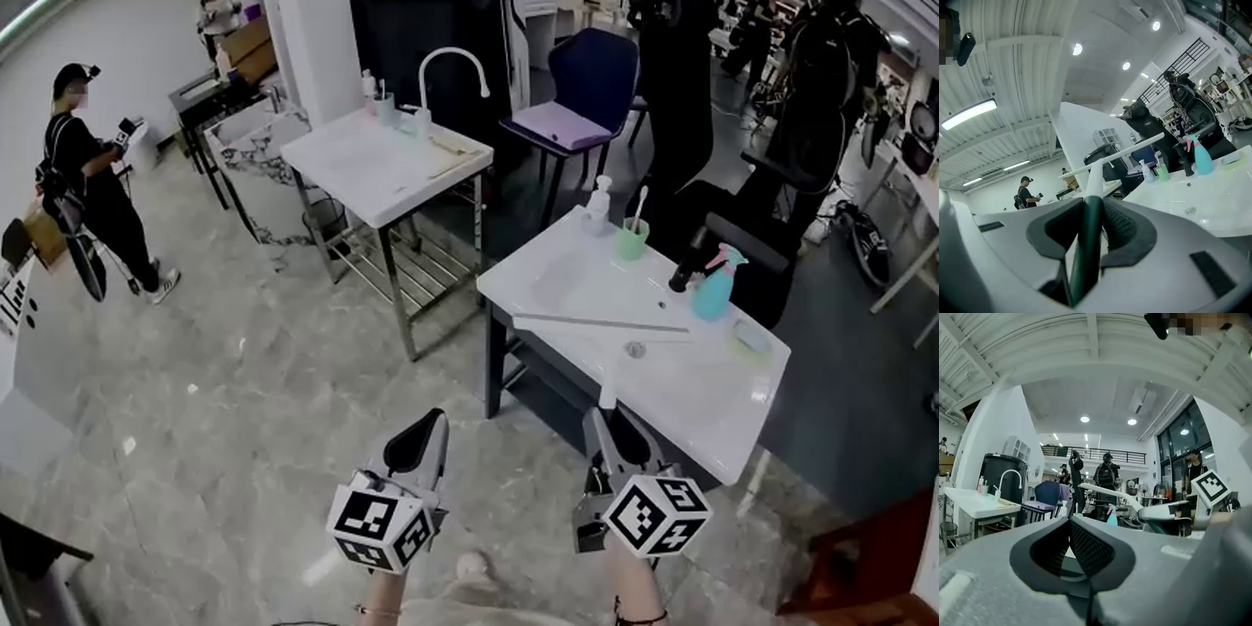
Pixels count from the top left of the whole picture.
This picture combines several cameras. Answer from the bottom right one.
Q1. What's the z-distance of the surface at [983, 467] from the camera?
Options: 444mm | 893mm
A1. 893mm

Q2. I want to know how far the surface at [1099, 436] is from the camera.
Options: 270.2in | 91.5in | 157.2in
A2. 270.2in

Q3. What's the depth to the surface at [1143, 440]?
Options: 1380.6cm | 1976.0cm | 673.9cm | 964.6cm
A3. 673.9cm

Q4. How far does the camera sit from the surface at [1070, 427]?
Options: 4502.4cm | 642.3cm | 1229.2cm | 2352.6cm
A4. 642.3cm

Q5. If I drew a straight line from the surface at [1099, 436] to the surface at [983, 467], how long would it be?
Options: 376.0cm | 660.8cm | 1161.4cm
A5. 660.8cm

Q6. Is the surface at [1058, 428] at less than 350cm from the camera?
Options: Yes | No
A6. No

